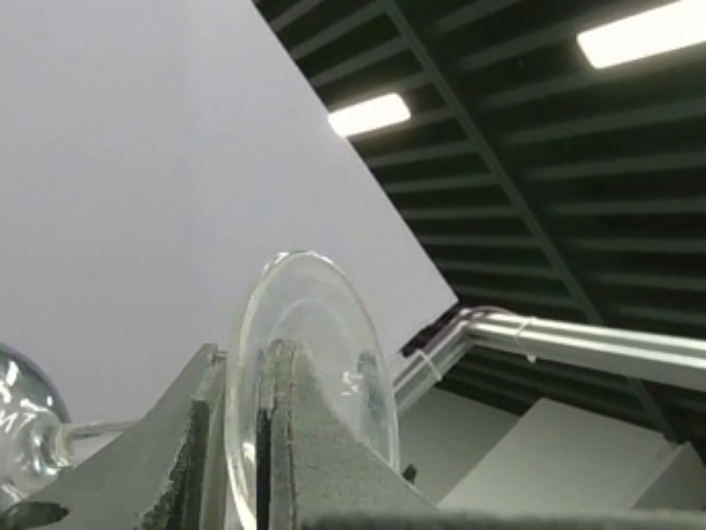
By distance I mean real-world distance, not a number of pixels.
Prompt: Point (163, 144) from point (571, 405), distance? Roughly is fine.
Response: 345 centimetres

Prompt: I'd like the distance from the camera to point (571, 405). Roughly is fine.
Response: 398 centimetres

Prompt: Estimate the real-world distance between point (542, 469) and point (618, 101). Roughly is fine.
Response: 186 centimetres

